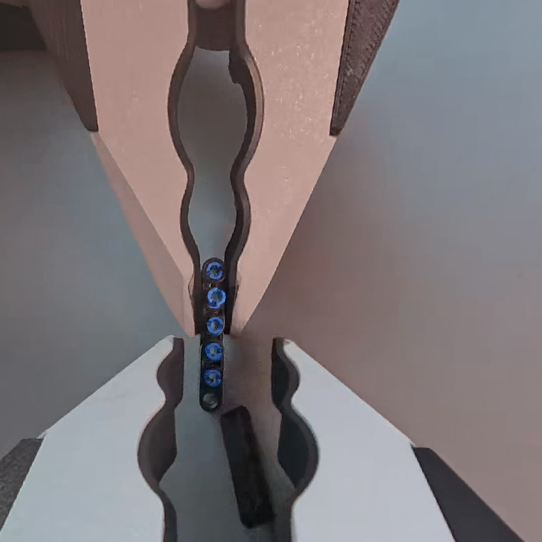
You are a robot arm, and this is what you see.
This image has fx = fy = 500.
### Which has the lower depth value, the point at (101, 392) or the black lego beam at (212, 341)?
The point at (101, 392)

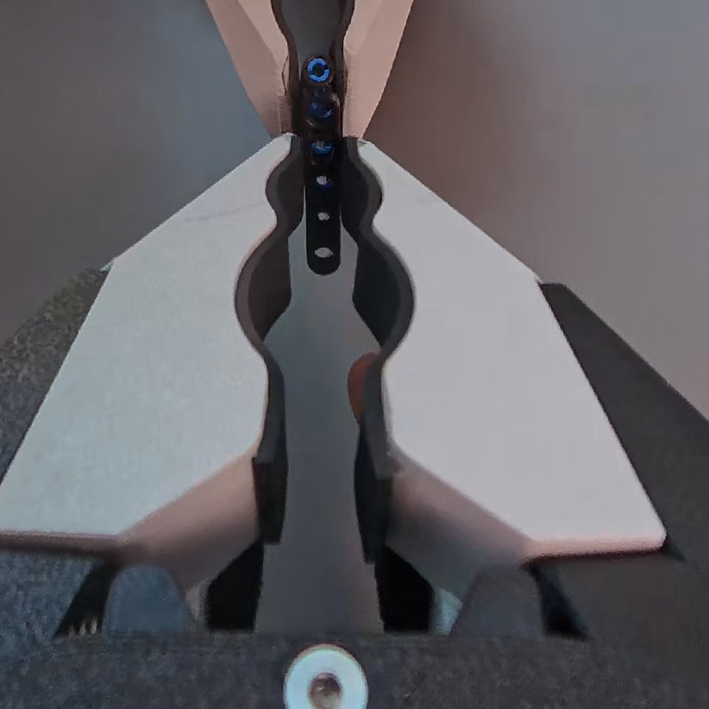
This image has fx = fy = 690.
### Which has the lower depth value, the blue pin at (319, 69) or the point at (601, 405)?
The point at (601, 405)

